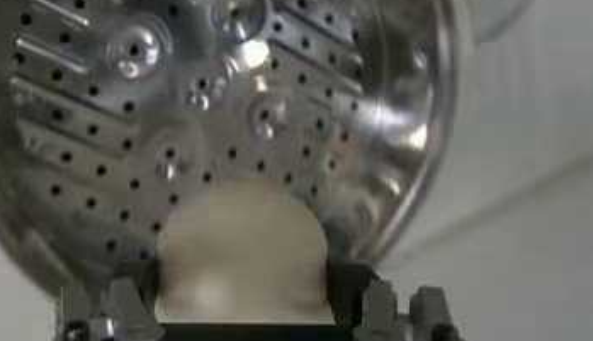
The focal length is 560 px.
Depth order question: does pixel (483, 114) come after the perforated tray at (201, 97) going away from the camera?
Yep.
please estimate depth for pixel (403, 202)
37.2cm.
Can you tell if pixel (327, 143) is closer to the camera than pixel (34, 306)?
Yep.
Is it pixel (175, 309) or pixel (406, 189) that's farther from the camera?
Pixel (406, 189).
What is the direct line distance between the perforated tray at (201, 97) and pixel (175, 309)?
17.9cm.
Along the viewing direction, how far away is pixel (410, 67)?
39.1cm.
